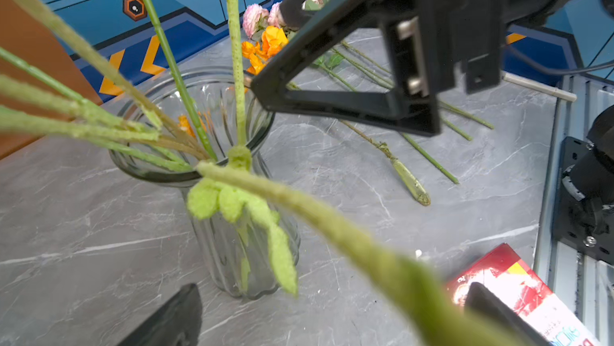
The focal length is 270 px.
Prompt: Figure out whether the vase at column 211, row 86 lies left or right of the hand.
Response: left

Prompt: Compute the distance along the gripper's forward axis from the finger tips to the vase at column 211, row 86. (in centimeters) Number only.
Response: 14.7

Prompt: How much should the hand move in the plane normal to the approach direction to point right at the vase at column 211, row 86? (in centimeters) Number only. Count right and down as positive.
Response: -9.3, -3.1

